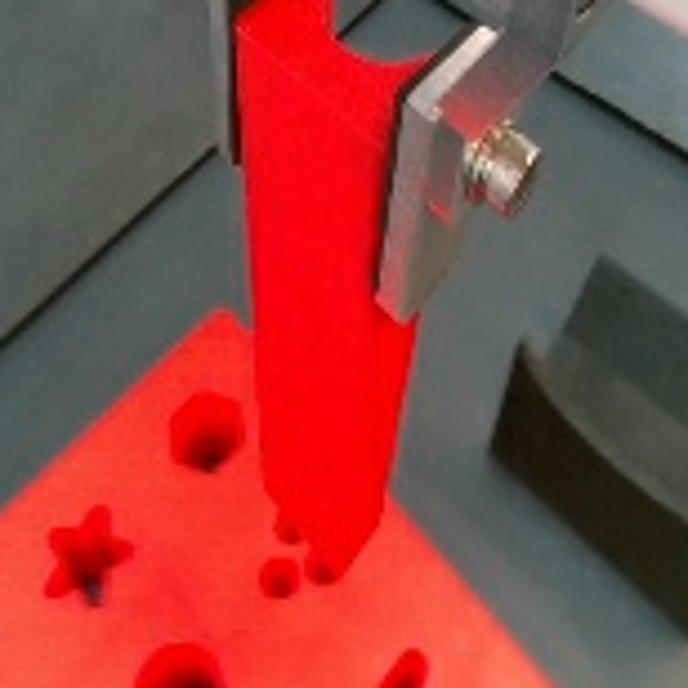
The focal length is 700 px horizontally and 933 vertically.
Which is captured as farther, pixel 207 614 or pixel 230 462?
pixel 230 462

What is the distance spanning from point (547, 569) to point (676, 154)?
26.1 centimetres

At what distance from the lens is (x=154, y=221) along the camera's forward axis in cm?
46.1

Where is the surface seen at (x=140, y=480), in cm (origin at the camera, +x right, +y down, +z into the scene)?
(-9.5, 4.8, 32.2)

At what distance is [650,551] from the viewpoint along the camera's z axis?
0.34 meters

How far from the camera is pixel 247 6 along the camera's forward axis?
13.1 cm

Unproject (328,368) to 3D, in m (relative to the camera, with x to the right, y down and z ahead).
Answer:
(-0.004, 0.004, 0.169)

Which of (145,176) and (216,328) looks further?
(145,176)

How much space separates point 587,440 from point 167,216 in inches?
11.16

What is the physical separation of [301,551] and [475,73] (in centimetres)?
23.0

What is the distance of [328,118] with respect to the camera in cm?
12.4

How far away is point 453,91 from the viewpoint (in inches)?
4.14

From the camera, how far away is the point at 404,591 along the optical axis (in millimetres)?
303

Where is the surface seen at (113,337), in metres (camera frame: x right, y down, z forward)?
(-0.141, -0.003, 0.418)

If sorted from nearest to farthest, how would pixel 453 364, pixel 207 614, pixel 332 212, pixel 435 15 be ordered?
pixel 332 212 → pixel 207 614 → pixel 453 364 → pixel 435 15

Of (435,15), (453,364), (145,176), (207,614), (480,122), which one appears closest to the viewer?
(480,122)

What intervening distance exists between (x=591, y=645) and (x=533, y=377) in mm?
101

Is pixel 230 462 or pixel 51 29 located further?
pixel 51 29

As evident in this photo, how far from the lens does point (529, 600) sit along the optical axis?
1.157ft

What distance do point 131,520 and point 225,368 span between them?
0.07 metres

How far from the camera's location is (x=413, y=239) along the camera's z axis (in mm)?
120

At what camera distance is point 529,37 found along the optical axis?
99 millimetres

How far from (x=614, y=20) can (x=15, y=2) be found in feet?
1.35
